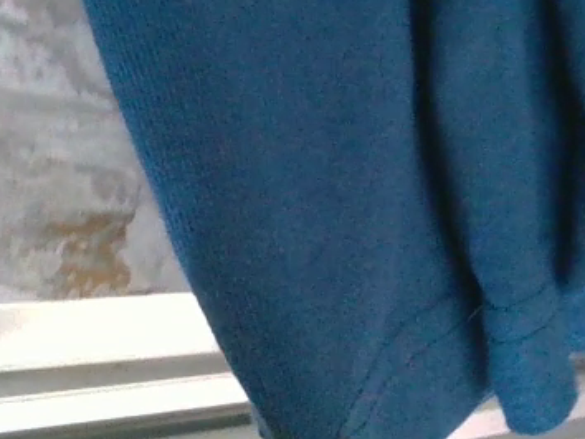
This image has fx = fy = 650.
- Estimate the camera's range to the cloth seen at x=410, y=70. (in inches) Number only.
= 5.5
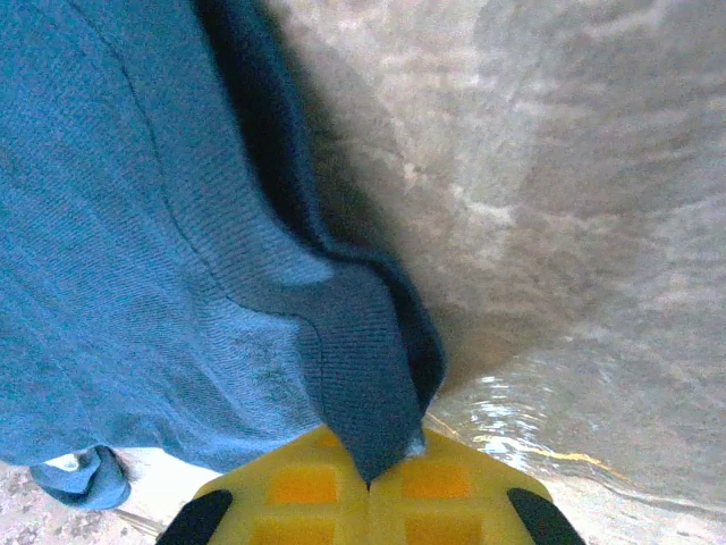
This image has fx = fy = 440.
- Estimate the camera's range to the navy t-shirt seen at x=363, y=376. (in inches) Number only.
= 2.6
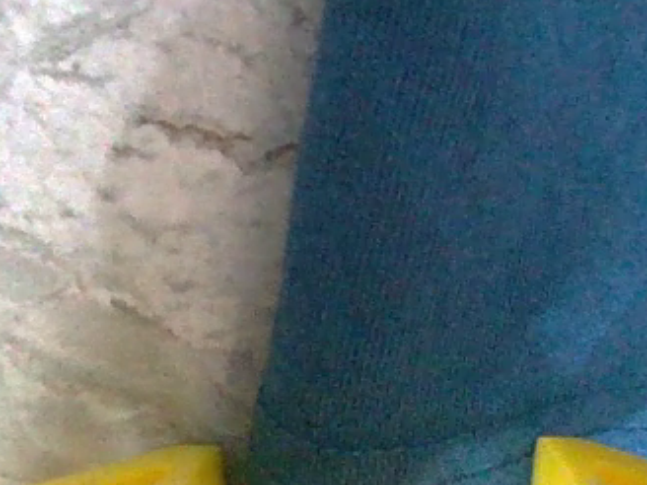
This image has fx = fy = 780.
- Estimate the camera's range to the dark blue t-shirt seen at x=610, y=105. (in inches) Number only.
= 2.9
